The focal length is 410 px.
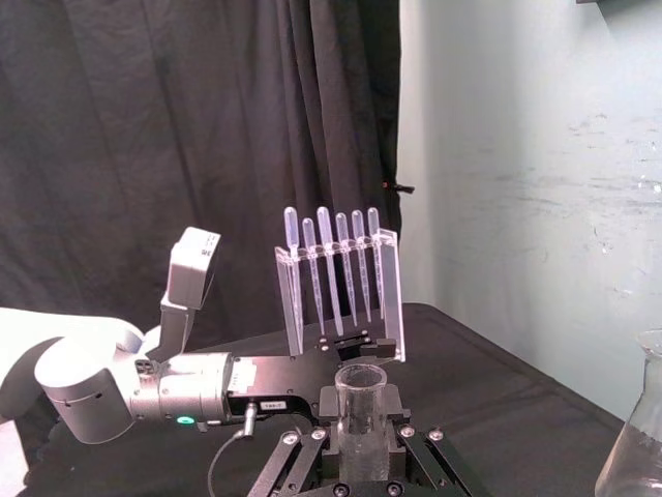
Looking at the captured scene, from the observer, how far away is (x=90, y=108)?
1.115m

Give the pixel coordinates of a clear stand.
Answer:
(390,307)

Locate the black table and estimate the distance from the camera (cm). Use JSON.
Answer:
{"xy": [498, 399], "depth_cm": 49.0}

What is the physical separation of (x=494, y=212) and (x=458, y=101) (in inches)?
12.13

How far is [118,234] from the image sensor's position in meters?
1.207

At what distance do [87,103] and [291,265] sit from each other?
962 millimetres

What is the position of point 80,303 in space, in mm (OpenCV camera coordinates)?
(-789, 151, 1252)

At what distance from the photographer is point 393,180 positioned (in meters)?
1.203

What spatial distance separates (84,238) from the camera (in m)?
1.204

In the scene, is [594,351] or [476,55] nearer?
[594,351]

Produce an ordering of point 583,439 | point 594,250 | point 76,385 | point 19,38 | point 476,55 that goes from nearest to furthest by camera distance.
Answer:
1. point 76,385
2. point 583,439
3. point 594,250
4. point 476,55
5. point 19,38

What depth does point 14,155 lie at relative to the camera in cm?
113.4

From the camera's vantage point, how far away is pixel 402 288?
161.9 cm

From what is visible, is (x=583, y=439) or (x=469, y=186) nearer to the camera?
(x=583, y=439)

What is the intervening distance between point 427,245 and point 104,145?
3.360ft

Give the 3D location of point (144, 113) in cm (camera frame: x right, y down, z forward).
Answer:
(-53.1, -39.5, 112.7)

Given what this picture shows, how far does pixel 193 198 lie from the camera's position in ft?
3.919

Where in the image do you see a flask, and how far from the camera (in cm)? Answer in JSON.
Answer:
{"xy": [632, 435], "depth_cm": 30.2}

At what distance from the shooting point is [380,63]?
106.9 centimetres

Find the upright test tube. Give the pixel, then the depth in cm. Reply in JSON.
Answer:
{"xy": [364, 405], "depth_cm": 14.3}

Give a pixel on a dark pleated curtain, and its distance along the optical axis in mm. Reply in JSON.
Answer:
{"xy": [207, 123], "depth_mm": 1145}

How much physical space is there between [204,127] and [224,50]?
8.48 inches
